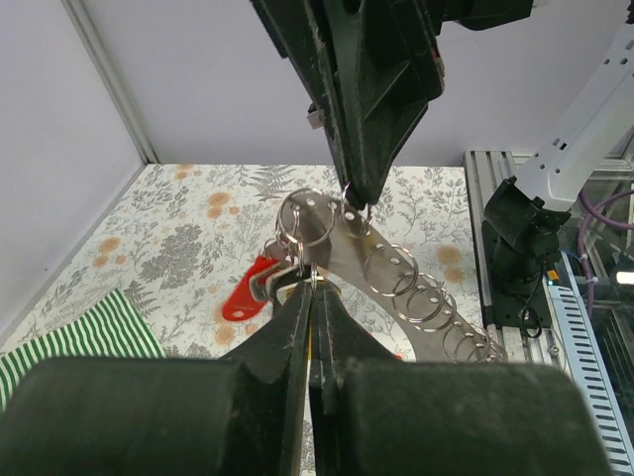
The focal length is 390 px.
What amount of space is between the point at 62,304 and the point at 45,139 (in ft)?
0.98

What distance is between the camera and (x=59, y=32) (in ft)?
2.28

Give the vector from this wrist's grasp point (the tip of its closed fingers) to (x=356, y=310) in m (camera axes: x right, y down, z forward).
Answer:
(0.057, 0.079, 0.408)

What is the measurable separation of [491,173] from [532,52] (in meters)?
0.21

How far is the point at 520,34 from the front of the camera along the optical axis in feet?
2.08

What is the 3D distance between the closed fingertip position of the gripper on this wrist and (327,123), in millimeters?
69

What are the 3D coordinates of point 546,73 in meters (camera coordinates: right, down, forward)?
(0.400, -0.298, 0.670)

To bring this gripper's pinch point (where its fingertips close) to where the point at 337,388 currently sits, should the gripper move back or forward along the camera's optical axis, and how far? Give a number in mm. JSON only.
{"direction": "back", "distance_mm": 108}

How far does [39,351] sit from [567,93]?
965 mm

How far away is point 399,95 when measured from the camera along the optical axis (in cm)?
19.1

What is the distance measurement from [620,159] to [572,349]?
46.1 centimetres

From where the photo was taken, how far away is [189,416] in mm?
30

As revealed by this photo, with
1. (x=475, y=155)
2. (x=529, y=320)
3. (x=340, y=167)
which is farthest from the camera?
(x=475, y=155)

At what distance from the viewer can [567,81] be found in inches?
26.55

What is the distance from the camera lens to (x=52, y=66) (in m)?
0.68

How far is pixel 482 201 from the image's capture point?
0.68m

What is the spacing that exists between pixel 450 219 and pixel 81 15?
2.549 feet

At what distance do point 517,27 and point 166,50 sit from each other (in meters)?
0.64

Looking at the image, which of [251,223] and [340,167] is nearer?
[340,167]

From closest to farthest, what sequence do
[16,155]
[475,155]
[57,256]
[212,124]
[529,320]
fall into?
1. [529,320]
2. [16,155]
3. [57,256]
4. [475,155]
5. [212,124]

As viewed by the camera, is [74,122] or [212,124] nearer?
[74,122]

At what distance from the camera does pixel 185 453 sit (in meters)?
0.03

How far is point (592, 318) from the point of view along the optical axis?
50.8cm

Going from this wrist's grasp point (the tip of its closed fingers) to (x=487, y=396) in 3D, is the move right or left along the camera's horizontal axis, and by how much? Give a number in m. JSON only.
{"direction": "right", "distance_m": 0.018}

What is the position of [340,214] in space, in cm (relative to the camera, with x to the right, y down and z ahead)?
(0.8, -1.1, 15.6)

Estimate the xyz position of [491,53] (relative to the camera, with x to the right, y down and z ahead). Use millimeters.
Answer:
(299, -329, 661)

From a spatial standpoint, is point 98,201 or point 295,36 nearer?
point 295,36
